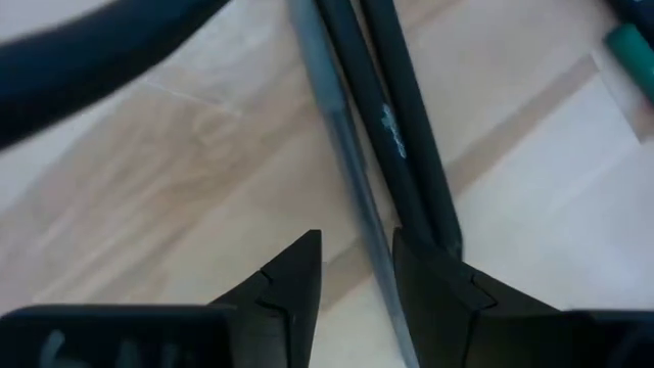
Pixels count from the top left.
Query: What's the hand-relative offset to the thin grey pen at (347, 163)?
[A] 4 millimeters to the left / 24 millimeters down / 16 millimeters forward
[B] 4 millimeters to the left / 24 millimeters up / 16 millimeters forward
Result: B
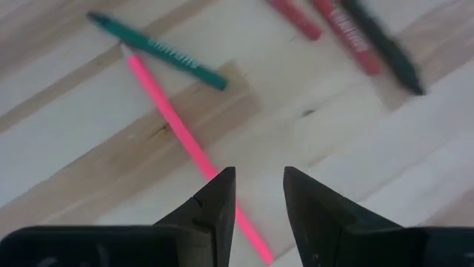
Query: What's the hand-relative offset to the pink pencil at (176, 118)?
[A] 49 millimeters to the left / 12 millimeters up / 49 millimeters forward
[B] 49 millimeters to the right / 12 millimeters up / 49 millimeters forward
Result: A
